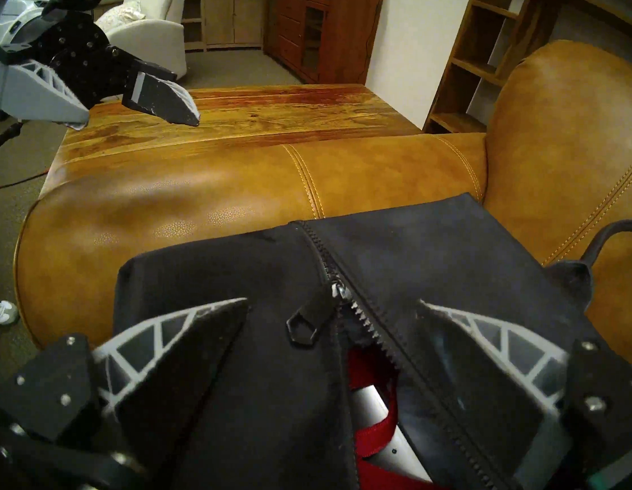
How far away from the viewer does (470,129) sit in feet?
4.326

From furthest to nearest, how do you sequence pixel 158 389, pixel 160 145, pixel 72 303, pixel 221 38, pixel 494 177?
pixel 221 38, pixel 160 145, pixel 494 177, pixel 72 303, pixel 158 389

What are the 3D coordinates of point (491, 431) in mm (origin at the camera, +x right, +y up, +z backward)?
(47, -51, -65)

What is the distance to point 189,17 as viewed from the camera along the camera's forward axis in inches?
103.89

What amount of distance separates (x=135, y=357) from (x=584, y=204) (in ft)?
1.435

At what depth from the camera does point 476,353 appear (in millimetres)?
73

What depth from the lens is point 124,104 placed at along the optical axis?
20.5cm

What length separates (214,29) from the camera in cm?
280.7

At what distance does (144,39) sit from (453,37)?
1.919 meters

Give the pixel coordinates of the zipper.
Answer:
(368, 320)

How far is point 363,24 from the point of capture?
1838 mm

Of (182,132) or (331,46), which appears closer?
(182,132)

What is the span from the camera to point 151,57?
1634 millimetres

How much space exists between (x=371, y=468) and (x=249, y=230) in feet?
0.800

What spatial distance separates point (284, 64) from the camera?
2.758m

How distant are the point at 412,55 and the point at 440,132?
0.720 metres

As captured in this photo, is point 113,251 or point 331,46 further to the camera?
point 331,46

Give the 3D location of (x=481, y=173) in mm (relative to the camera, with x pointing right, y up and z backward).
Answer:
(286, 123, -442)
